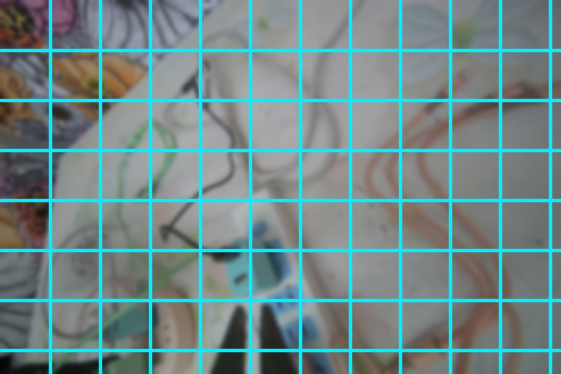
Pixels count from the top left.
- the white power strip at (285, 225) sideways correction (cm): 3.6 right
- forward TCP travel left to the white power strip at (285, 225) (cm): 11.5
